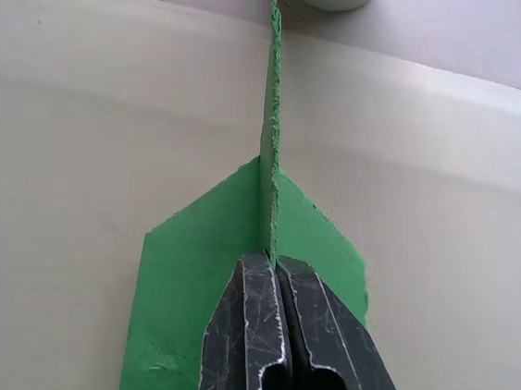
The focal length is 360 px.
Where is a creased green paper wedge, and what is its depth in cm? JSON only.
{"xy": [176, 304], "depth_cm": 11.2}
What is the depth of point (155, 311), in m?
0.11
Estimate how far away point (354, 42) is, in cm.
18.0
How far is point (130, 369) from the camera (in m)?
0.11
